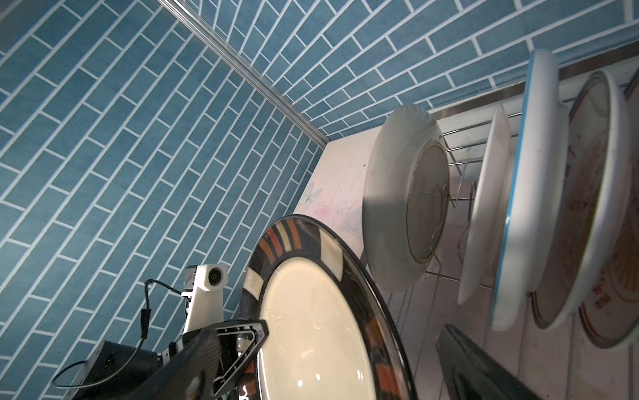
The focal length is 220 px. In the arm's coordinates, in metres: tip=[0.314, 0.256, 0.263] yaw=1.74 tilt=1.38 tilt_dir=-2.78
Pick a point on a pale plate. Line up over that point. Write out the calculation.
Pale plate: pixel (537, 174)
Spot straight below the gripper: (372, 357)
Error right in the image ≈ 0.103 m
Error up in the image ≈ 0.057 m
Image right, in the arm's axes = (cos(yaw), sin(yaw)) = (cos(1.74), sin(1.74)) = (-0.168, 0.986)
Image up, in the arm's axes = (-sin(yaw), cos(yaw)) = (-0.986, -0.168)
Move = error right × image right + error up × image up = 0.103 × (-0.168, 0.986) + 0.057 × (-0.986, -0.168) = (-0.074, 0.092) m
Goal = tip + move = (0.314, 0.256) + (-0.074, 0.092) = (0.240, 0.348) m
Length of the move = √((-0.074)² + 0.092²) = 0.118 m
Lined up to begin with (within 0.02 m)? 0.118 ≥ 0.02, so no
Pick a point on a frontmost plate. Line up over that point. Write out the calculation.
Frontmost plate: pixel (298, 236)
Spot straight below the gripper: (372, 357)
Error right in the image ≈ -0.034 m
Error up in the image ≈ 0.078 m
Image right, in the arm's axes = (cos(yaw), sin(yaw)) = (cos(1.74), sin(1.74)) = (-0.168, 0.986)
Image up, in the arm's axes = (-sin(yaw), cos(yaw)) = (-0.986, -0.168)
Move = error right × image right + error up × image up = -0.034 × (-0.168, 0.986) + 0.078 × (-0.986, -0.168) = (-0.071, -0.047) m
Goal = tip + move = (0.314, 0.256) + (-0.071, -0.047) = (0.243, 0.209) m
Length of the move = √((-0.071)² + (-0.047)²) = 0.085 m
Lined up to begin with (within 0.02 m)? 0.085 ≥ 0.02, so no
